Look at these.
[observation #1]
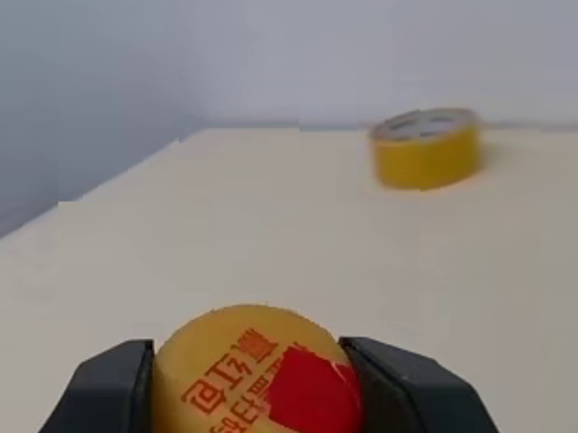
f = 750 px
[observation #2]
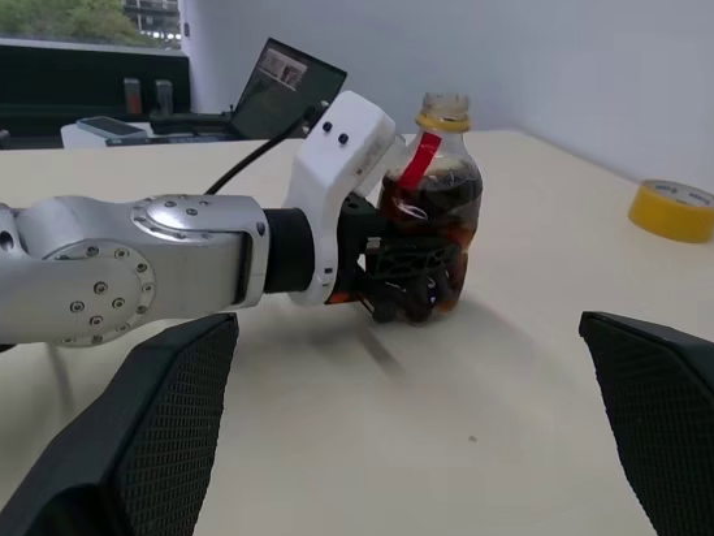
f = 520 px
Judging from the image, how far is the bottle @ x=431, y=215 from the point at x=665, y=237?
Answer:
0.351 m
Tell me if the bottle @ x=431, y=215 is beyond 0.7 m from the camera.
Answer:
no
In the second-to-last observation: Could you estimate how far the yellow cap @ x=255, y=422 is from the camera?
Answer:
0.084 m
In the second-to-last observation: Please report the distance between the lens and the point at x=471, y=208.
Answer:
0.536 m
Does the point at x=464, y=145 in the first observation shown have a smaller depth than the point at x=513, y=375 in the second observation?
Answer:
no
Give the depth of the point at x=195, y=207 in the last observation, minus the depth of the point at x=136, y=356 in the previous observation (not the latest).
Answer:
0.162 m
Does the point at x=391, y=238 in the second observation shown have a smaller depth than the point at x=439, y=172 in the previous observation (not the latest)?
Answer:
yes
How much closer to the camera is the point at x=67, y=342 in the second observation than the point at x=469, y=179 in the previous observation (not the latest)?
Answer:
0.349 m
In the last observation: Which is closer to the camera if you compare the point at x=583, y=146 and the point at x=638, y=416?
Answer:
the point at x=638, y=416
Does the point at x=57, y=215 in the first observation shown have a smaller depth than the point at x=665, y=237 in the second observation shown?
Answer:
no
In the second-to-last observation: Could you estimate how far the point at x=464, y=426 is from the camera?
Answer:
0.074 m
